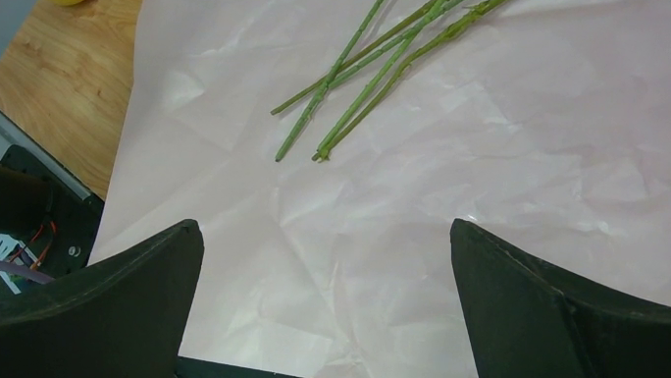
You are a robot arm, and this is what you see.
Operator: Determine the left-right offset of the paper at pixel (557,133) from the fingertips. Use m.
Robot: 0.157 m to the right
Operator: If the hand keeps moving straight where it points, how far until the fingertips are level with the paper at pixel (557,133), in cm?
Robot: Roughly 11.8 cm
